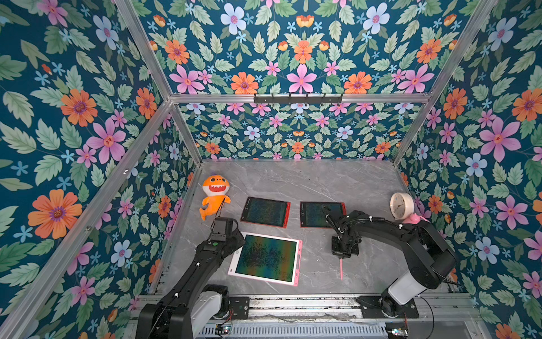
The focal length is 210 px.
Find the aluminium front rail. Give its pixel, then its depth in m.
(262, 307), 0.767 m
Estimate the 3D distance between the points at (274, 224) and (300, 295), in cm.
31.8
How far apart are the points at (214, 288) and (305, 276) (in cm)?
34.8
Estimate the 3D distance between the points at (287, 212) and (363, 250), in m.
0.38
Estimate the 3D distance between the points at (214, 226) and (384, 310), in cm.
65.8
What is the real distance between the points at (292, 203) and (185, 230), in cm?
51.8
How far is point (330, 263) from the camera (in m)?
0.86
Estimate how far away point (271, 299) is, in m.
0.79
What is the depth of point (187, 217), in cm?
100.7
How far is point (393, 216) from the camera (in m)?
0.99
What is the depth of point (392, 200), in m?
1.01
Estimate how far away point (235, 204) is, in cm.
104.0
